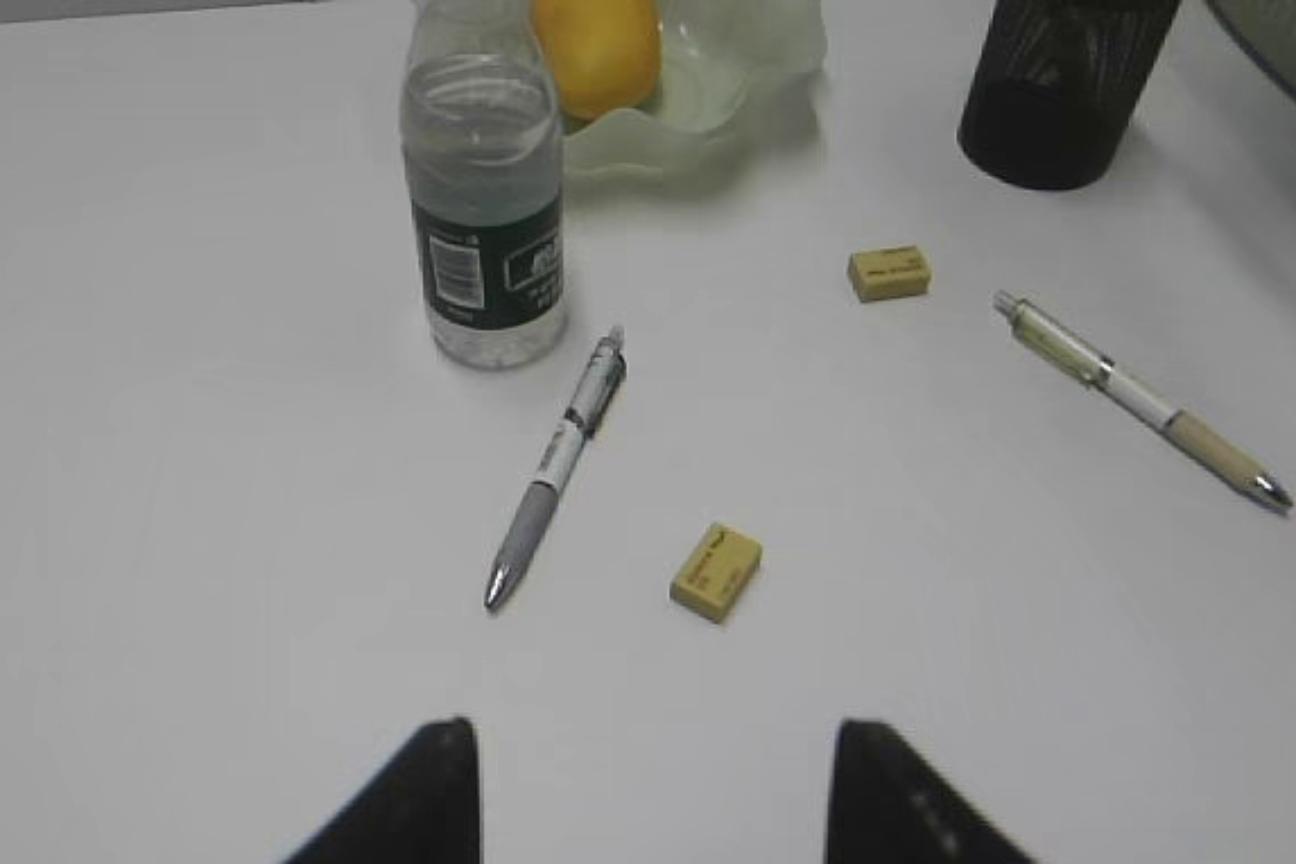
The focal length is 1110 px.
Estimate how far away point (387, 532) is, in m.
0.421
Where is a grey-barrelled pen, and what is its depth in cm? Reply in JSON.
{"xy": [553, 469], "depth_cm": 43.0}
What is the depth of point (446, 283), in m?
0.437
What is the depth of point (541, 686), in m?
0.383
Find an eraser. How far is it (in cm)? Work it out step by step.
Position in the image: (718, 571)
Edge pixels: (693, 612), (740, 533)
Apparent size = sqrt((740 - 693)^2 + (612 - 533)^2) = 92 px
Real size: about 3.5 cm
Depth = focal length * real size / apparent size = 1110 * 3.5 / 92 = 42.2 cm
